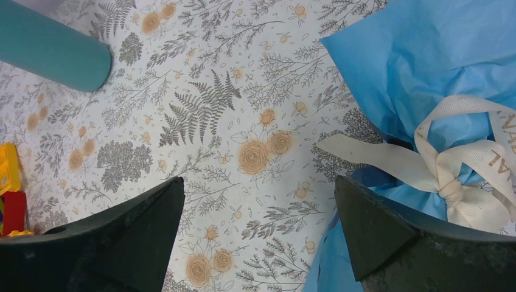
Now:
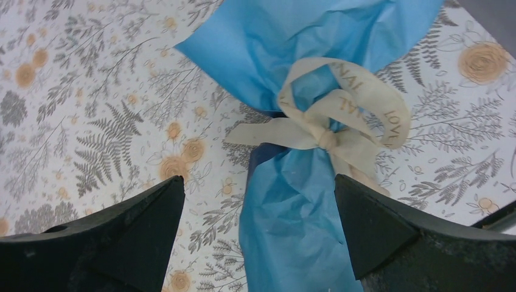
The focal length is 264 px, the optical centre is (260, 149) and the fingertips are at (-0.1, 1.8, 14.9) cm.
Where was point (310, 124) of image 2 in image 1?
[440, 167]
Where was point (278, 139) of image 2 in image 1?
[390, 167]
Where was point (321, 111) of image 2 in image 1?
[463, 158]
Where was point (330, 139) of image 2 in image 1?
[457, 190]
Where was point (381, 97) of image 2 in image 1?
out of view
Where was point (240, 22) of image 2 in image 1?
[391, 33]
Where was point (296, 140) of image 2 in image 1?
[414, 177]
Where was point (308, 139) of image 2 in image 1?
[430, 181]
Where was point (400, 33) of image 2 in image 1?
out of view
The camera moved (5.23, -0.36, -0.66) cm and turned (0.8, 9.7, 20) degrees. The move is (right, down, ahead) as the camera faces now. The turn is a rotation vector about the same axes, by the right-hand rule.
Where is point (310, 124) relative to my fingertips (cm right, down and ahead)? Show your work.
Match in image 1: (440, 167)
Lens distortion: small
Corrected for the turn = (440, 167) rotated by (-0.8, -9.7, -20) degrees = (378, 119)
Shift in x = 378 − 310 = 68 px
Pixels from centre = 378 − 260 = 118 px
Depth = (focal length × move right − pixels from centre × move ahead) / shift = (264 × 5.23 − 118 × (-0.66)) / 68 = (1380.72 − (-77.88)) / 68 = 1458.6 / 68 = 21.4 cm
Right of the camera = (x − centre x) × depth / focal length = (310 − 260) × 21.4 / 264 = 4.1 cm
Down from the camera = (y − centre y) × depth / focal length = (124 − 149) × 21.4 / 264 = -2.0 cm
Offset = (right, down, depth) − fingertips = (4.1, -2.0, 21.4) − (-0.1, 1.8, 14.9) = (4.2, -3.8, 6.5) cm
Between the fingers? no
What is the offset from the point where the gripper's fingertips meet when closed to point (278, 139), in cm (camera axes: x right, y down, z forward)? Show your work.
Match in image 1: (390, 167)
Lens distortion: small
Corrected for the turn = (390, 167) rotated by (-0.8, -9.7, -20) degrees = (338, 134)
Shift in x = 338 − 278 = 60 px
Pixels from centre = 338 − 260 = 78 px
Depth = (focal length × move right − pixels from centre × move ahead) / shift = (264 × 5.23 − 78 × (-0.66)) / 60 = (1380.72 − (-51.48)) / 60 = 1432.2 / 60 = 23.9 cm
Right of the camera = (x − centre x) × depth / focal length = (278 − 260) × 23.9 / 264 = 1.6 cm
Down from the camera = (y − centre y) × depth / focal length = (139 − 149) × 23.9 / 264 = -0.9 cm
Offset = (right, down, depth) − fingertips = (1.6, -0.9, 23.9) − (-0.1, 1.8, 14.9) = (1.7, -2.7, 9.0) cm
Between the fingers? no
